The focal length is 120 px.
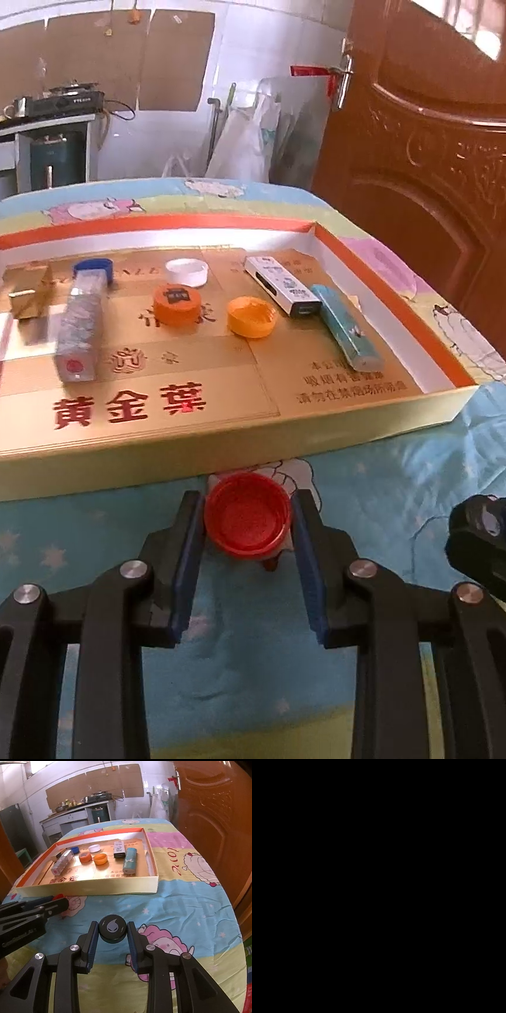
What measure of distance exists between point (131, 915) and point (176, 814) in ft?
5.284

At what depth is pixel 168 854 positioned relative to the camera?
258 mm

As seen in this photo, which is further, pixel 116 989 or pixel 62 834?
pixel 62 834

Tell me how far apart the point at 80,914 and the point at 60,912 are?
0.032 meters

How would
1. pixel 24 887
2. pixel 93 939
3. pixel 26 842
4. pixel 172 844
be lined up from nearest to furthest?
1. pixel 93 939
2. pixel 24 887
3. pixel 172 844
4. pixel 26 842

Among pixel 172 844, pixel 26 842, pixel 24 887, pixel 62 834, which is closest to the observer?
pixel 24 887

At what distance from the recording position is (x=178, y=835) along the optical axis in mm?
351

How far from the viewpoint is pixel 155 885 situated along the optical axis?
16.7cm

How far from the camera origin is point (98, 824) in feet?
1.913

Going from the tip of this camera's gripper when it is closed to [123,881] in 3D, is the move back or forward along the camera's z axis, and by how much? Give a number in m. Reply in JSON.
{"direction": "forward", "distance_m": 0.036}

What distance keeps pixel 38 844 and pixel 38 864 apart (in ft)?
9.217

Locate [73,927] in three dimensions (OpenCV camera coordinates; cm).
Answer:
(-7.2, 5.6, 14.8)

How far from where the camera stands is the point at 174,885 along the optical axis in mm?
185

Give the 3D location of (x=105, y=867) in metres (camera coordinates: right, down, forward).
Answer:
(-0.042, -0.041, 0.240)

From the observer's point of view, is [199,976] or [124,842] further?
[124,842]

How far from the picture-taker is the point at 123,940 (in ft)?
0.428

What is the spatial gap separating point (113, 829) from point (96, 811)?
140.0 centimetres

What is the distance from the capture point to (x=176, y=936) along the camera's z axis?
0.126 meters

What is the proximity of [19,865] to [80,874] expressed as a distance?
28.2cm

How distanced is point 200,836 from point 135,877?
70.7 centimetres

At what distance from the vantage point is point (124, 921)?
0.389ft

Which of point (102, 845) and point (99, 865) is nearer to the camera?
point (99, 865)

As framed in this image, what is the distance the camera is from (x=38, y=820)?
5.887 feet

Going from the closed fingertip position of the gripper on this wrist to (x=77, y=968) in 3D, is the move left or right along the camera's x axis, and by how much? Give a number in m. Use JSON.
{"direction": "left", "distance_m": 0.018}

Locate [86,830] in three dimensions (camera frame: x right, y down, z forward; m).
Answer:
(-0.186, -0.285, 0.521)

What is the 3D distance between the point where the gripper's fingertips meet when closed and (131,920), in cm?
2.9

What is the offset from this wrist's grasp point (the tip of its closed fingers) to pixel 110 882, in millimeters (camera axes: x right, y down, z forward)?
(-10, -50, 40)
